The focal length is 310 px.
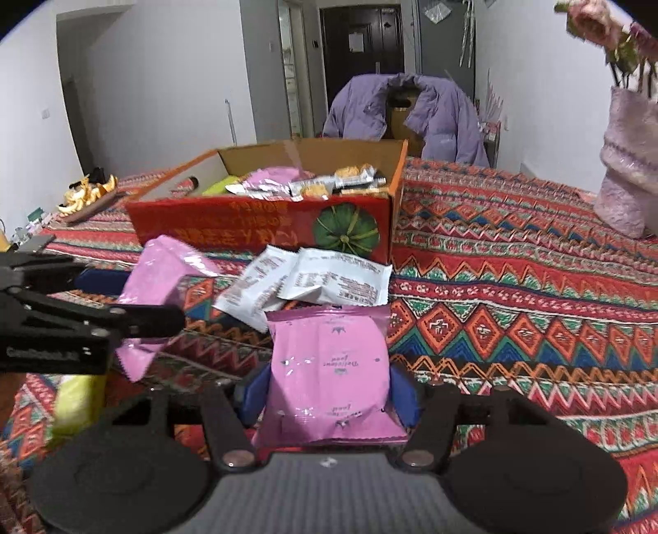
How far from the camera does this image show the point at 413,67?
3.33 metres

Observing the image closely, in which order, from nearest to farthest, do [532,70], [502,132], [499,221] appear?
[499,221] < [532,70] < [502,132]

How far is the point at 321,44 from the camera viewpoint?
11.031 feet

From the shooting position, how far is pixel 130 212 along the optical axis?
313 mm

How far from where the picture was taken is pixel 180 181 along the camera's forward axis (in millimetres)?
399

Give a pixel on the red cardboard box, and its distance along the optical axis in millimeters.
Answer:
[263,223], 274 millimeters

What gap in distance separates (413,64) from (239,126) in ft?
9.07

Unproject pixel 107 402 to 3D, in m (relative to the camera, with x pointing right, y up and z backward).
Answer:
(-0.171, -0.081, -0.177)

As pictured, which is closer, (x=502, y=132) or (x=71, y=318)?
(x=71, y=318)

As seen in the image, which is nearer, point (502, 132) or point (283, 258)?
point (283, 258)

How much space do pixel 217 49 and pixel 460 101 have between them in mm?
2388

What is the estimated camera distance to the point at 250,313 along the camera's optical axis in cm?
23.3

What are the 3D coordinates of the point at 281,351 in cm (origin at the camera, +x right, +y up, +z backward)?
(-2.3, -2.5, -13.8)

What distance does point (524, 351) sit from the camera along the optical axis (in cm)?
18.7

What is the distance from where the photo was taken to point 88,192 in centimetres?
53.9

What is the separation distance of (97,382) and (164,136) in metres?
3.49

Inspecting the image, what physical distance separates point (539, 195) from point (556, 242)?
0.562ft

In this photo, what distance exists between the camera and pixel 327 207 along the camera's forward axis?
24.5cm
